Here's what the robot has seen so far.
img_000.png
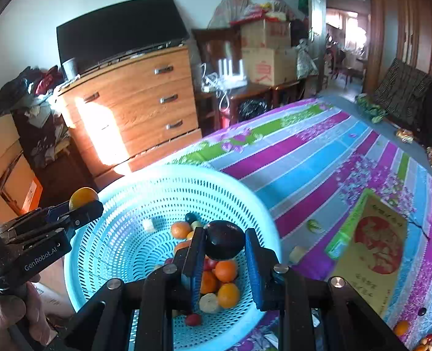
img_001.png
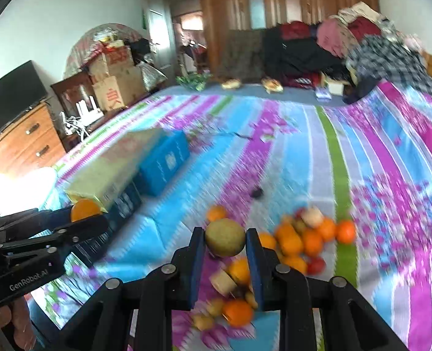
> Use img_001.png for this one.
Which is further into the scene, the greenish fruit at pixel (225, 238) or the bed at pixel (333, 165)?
bed
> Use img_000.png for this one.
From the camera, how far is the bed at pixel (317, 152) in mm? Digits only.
538
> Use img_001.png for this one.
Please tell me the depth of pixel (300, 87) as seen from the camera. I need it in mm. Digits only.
1302
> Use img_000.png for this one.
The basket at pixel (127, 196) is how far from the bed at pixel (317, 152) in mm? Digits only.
548
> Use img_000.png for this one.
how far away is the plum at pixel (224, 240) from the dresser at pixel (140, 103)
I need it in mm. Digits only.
1024
